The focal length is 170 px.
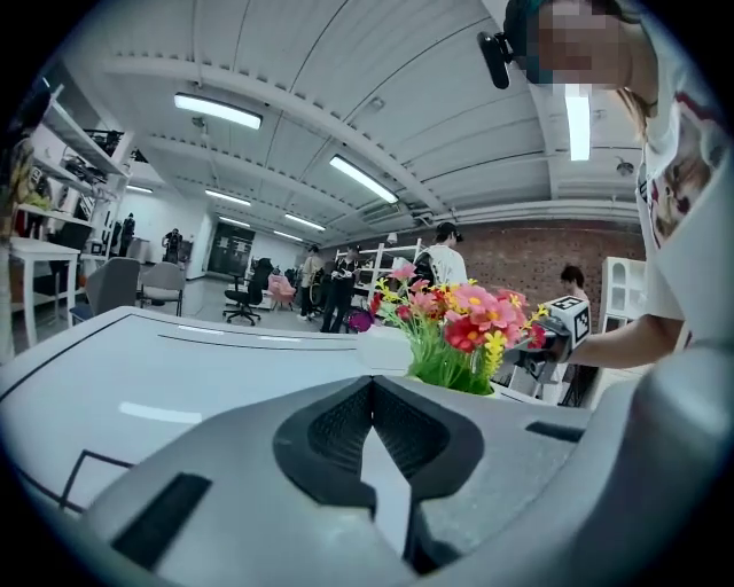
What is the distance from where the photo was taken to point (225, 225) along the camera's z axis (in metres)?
4.53

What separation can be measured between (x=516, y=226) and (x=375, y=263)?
2842mm

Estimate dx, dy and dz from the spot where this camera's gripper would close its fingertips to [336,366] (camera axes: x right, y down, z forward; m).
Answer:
(-0.075, 0.104, 0.228)

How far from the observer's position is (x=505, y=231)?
2.34 metres

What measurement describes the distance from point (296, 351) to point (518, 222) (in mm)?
3364

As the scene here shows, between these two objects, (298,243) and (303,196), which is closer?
(303,196)

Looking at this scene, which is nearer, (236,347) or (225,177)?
(236,347)

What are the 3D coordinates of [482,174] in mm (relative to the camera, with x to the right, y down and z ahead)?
(1667, -1709, 2010)

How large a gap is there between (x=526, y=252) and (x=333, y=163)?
10.198ft

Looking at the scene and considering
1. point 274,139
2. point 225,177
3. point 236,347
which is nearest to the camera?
point 236,347

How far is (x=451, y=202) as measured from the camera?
2962mm

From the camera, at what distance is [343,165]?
2.08m

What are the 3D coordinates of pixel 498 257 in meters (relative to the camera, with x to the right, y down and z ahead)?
(2.084, -0.533, 2.402)

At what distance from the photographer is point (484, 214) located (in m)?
2.42

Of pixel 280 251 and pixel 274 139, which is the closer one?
pixel 274 139

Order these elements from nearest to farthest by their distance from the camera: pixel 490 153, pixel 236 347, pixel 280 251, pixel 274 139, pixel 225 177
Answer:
pixel 236 347
pixel 490 153
pixel 274 139
pixel 225 177
pixel 280 251

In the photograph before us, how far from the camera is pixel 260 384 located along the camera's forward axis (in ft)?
0.68

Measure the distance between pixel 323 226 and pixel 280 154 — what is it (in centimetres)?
283.0

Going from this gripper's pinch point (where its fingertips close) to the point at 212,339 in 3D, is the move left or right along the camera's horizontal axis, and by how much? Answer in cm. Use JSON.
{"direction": "left", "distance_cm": 32.4}

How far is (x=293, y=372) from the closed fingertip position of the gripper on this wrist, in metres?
0.23

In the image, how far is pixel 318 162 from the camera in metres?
2.59

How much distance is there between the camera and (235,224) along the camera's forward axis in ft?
15.41

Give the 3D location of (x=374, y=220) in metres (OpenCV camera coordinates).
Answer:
(0.123, -1.664, 3.964)

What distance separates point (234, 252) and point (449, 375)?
21.750ft

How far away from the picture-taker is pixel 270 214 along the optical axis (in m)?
5.05

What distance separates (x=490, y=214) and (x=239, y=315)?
15.310ft

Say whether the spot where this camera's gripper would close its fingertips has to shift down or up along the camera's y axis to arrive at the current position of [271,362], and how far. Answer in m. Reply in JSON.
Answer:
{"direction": "down", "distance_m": 0.079}
